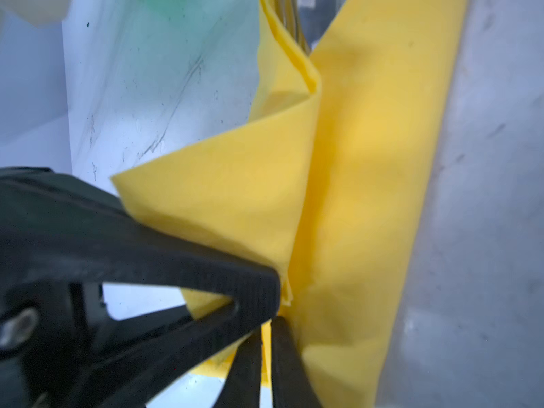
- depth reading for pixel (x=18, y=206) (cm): 4.7
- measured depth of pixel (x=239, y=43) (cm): 11.8
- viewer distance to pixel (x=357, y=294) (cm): 8.1
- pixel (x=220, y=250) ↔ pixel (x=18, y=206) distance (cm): 4.7
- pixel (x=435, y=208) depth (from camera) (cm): 7.3
